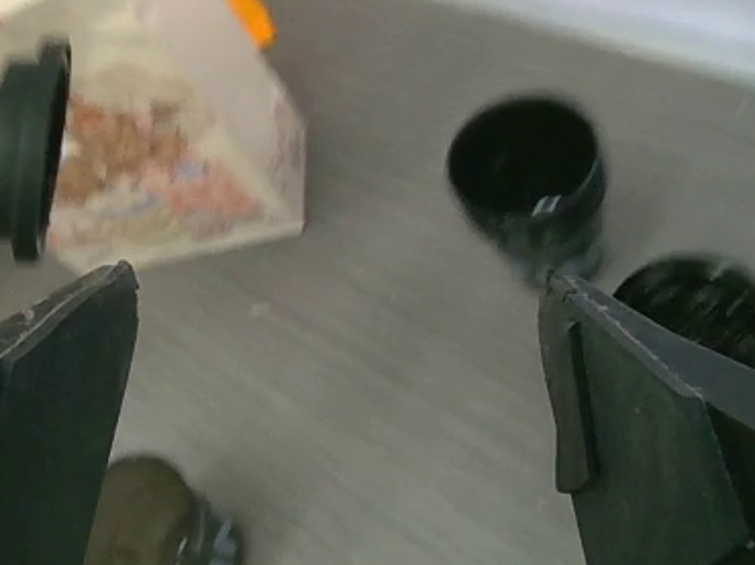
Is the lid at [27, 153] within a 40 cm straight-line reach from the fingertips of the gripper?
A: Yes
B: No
A
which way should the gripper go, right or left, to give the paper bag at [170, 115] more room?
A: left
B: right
B
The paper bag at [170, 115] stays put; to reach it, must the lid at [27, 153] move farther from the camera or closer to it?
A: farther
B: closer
A
